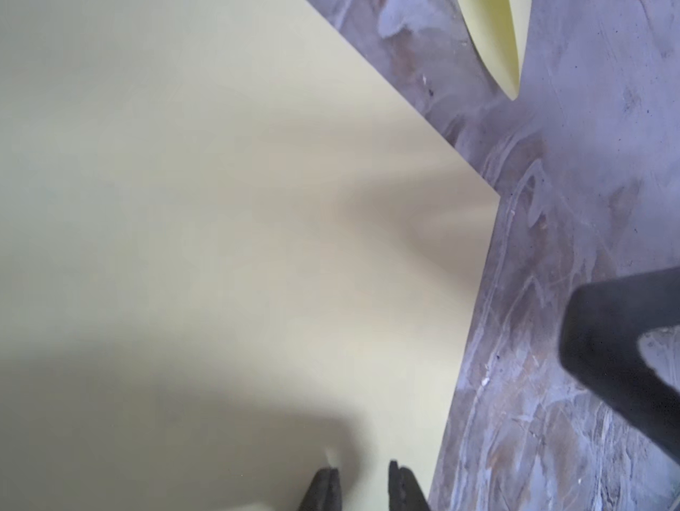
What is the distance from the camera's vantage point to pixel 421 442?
11.1cm

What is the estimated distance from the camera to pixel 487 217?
0.444 ft

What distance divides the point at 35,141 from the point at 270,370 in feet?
0.20

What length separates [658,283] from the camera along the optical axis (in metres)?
0.06

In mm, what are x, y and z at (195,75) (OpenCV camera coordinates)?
(-31, -36, 83)

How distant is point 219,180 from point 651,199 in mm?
275

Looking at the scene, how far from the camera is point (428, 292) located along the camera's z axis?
0.12 m

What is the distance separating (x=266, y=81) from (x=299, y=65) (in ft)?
0.04

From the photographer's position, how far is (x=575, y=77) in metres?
0.18

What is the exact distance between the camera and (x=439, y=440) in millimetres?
115

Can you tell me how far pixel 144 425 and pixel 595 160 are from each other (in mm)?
222

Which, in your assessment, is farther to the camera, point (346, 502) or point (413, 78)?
point (413, 78)

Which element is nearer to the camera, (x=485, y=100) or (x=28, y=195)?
(x=28, y=195)

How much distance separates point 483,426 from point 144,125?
0.440 feet

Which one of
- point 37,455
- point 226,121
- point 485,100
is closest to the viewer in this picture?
point 37,455

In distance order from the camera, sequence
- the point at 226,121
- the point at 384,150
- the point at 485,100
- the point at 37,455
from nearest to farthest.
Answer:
1. the point at 37,455
2. the point at 226,121
3. the point at 384,150
4. the point at 485,100

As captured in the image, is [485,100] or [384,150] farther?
[485,100]

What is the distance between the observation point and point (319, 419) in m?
0.09

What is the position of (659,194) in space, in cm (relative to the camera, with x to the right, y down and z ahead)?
(22.0, -3.9, 23.5)

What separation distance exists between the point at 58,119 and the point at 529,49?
169 millimetres

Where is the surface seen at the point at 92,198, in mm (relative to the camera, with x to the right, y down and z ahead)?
(-46, -10, 72)

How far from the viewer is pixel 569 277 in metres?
0.17

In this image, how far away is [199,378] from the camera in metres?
0.08
